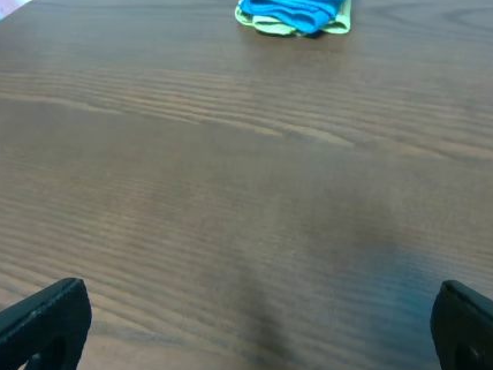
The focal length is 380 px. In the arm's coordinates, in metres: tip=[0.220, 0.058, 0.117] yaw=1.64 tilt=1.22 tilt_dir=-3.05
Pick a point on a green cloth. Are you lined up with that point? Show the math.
Green cloth: pixel (266, 23)
Going straight down, the gripper lands: below the picture
Offset right in the picture ≈ 0.003 m
Offset up in the picture ≈ 0.382 m
Picture right, in the arm's axes = (cos(yaw), sin(yaw)) = (cos(1.64), sin(1.64)) = (-0.069, 0.998)
Picture up, in the arm's axes = (-sin(yaw), cos(yaw)) = (-0.998, -0.069)
Move = offset right * picture right + offset up * picture up = 0.003 * (-0.069, 0.998) + 0.382 * (-0.998, -0.069) = (-0.381, -0.023) m
New position = tip + move = (0.220, 0.058) + (-0.381, -0.023) = (-0.161, 0.035) m
Length of the move = sqrt((-0.381)^2 + (-0.023)^2) = 0.382 m
Lined up (within 0.02 m)? 0.382 >= 0.02, so no
